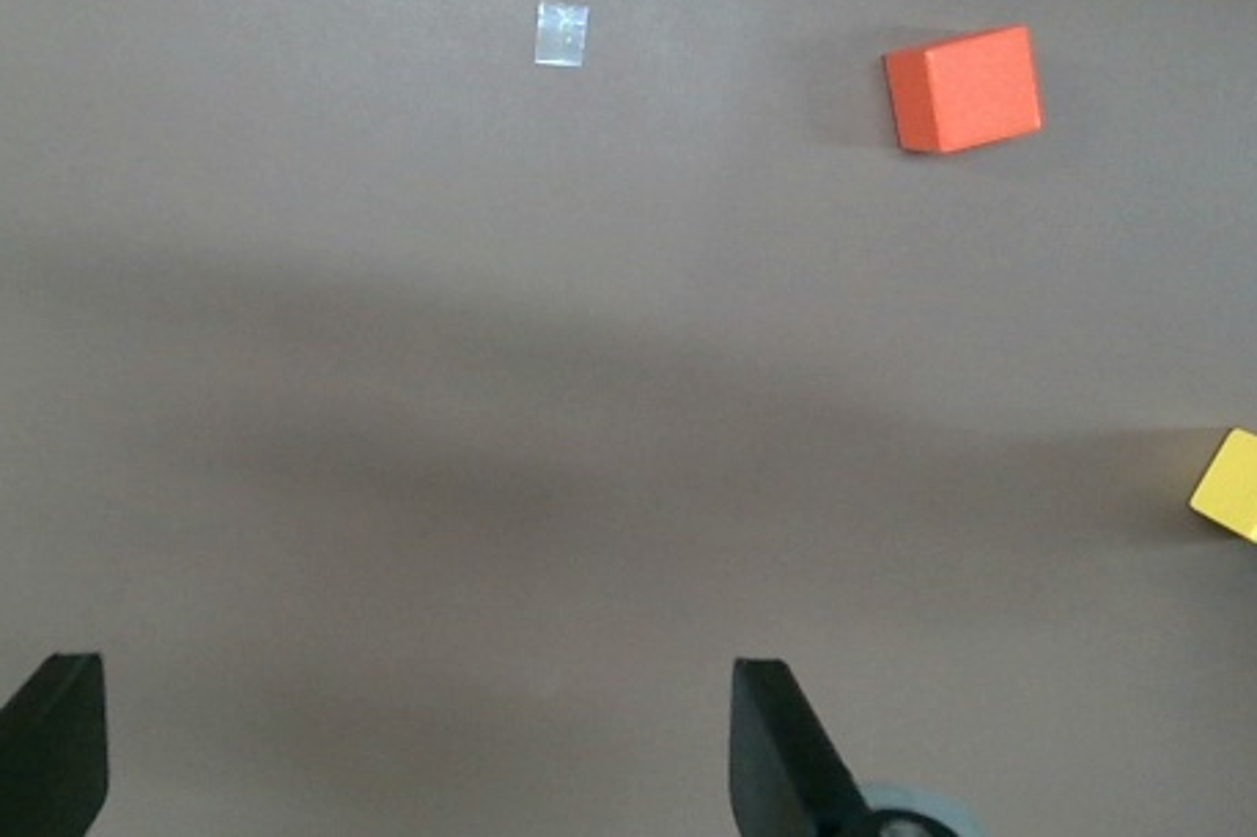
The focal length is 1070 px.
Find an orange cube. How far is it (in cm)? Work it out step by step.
Location: (964, 91)
Opposite edges: (952, 38), (976, 142)
Size in the image = sqrt((976 - 952)^2 + (142 - 38)^2) = 107 px
Real size: about 5.0 cm
Distance from the camera = focal length * real size / size in the image = 1070 * 5.0 / 107 = 50.0 cm
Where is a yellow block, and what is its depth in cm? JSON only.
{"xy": [1252, 473], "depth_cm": 54.9}
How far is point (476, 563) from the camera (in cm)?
57.1
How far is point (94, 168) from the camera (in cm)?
53.1
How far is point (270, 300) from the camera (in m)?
0.545
